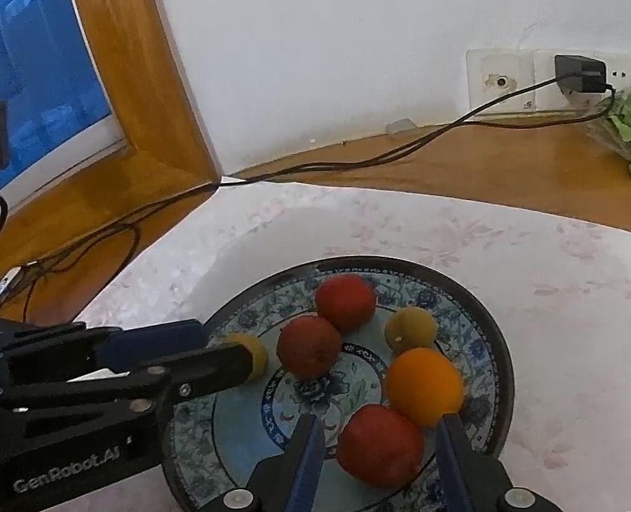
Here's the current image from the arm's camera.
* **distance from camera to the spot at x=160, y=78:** 0.41 meters.
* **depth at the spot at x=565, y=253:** 0.22 meters.
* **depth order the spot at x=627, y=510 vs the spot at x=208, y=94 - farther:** The spot at x=208, y=94.
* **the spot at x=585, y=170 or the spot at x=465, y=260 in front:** The spot at x=465, y=260.
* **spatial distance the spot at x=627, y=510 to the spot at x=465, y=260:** 0.18 meters.
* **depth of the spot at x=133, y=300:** 0.32 meters.
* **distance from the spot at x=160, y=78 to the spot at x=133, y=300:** 0.27 meters.
